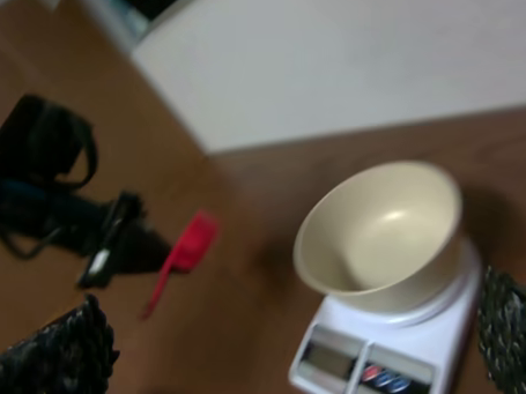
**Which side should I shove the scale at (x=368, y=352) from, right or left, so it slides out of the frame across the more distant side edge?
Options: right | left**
right

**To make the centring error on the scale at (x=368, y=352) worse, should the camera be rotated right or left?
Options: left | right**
left

